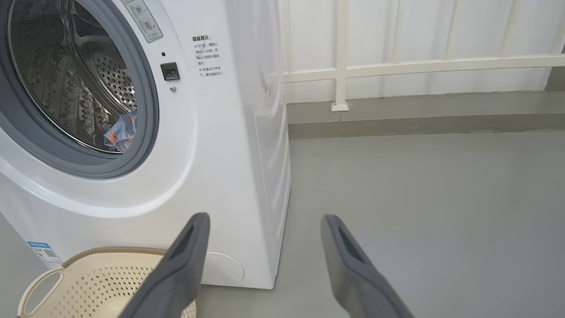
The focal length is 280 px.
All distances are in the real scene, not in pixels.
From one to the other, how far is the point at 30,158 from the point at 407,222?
0.81 meters

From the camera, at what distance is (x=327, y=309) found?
1.701 ft

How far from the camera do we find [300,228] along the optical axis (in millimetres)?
716

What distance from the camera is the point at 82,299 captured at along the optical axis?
512 millimetres

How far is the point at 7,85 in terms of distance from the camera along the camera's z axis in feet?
1.38

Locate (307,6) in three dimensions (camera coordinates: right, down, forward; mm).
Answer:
(90, -547, 1053)

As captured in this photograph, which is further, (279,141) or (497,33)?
(497,33)

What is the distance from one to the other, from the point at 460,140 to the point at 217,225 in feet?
3.20

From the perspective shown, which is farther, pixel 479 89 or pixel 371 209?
pixel 479 89

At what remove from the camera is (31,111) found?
45.8 cm

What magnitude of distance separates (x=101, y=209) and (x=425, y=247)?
0.68 metres

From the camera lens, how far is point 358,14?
1.10 meters

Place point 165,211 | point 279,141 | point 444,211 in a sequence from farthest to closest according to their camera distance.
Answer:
point 444,211
point 279,141
point 165,211

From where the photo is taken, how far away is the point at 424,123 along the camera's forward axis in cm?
111.2

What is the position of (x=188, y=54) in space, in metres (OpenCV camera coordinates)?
(-0.112, -0.124, 0.332)

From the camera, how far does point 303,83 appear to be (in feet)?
3.99

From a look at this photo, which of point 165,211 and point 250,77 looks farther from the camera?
point 165,211

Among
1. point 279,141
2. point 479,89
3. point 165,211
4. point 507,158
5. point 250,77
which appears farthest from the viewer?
point 479,89

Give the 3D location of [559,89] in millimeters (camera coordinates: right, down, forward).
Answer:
(1100, -274, 1180)

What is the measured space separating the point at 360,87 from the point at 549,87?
0.73 m

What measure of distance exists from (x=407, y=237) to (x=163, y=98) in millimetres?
600

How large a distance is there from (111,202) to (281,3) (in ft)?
2.96

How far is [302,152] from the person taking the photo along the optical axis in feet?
3.59
